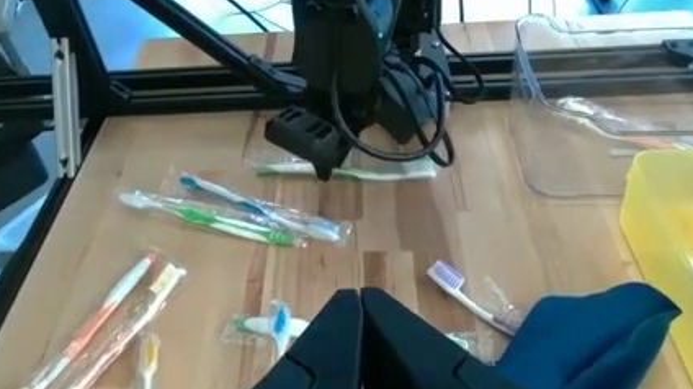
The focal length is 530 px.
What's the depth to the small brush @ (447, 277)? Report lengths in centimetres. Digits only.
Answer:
44.5
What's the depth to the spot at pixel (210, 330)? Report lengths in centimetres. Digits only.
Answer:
42.5
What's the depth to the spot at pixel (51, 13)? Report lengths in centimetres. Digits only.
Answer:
54.8
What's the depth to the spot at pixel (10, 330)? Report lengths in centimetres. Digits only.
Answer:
43.1
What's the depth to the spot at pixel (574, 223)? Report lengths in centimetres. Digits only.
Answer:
49.5
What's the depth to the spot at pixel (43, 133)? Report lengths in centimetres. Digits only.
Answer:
108.6
